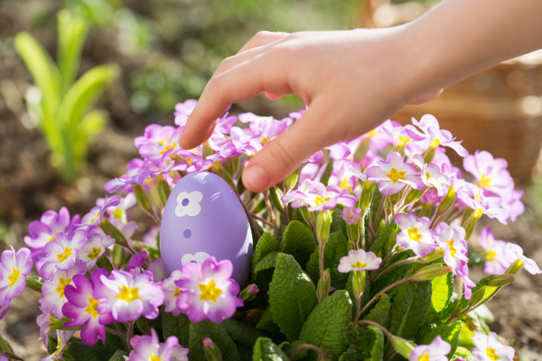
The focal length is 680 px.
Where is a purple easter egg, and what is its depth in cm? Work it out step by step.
Position in the image: (206, 225)
Edges: (177, 183), (243, 283)
Span in the image = sqrt((243 - 177)**2 + (283 - 183)**2) = 120 px
True span ~ 5.8 cm
Distance from the camera = focal length * true span / span in the image = 680 * 5.8 / 120 = 32.9 cm
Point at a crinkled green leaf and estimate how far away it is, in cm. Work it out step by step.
Position in the image: (290, 296)
Edges: (287, 254), (293, 340)
Span in the image = sqrt((293 - 287)**2 + (340 - 254)**2) = 86 px
True span ~ 4.1 cm
Distance from the camera = focal length * true span / span in the image = 680 * 4.1 / 86 = 32.4 cm
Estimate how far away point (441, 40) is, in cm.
28.1
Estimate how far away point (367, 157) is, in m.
0.39
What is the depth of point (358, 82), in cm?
28.5
